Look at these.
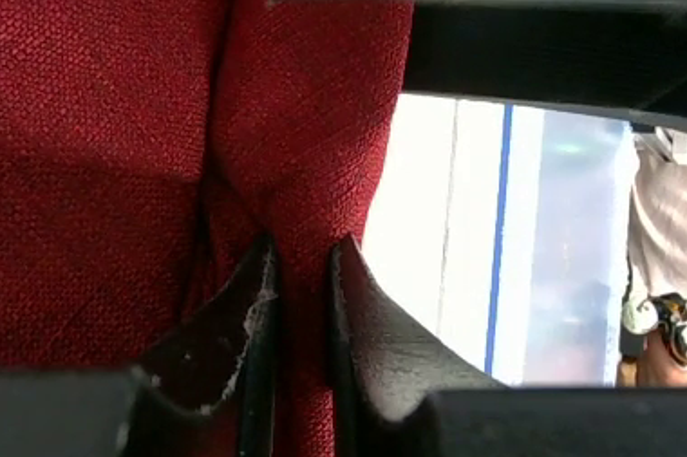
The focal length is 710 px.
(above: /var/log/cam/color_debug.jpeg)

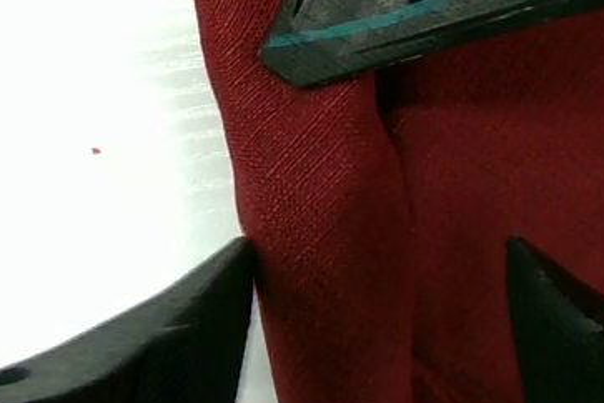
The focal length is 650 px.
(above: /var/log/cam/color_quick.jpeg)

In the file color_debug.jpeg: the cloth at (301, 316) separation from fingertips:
2 centimeters
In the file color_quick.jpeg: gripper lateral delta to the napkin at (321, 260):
1 centimeter left
